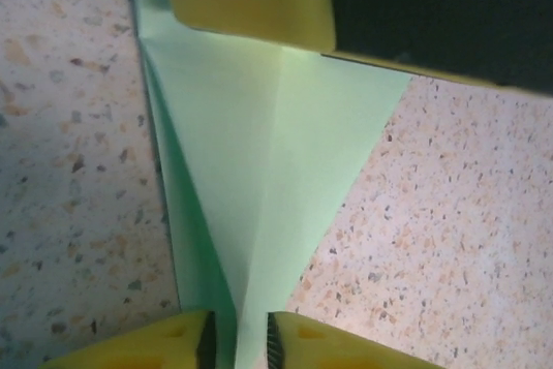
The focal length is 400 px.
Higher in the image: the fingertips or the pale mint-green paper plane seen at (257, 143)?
the pale mint-green paper plane seen at (257, 143)
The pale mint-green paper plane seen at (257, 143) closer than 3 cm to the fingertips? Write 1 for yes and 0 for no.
0
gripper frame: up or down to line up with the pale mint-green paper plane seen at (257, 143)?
up
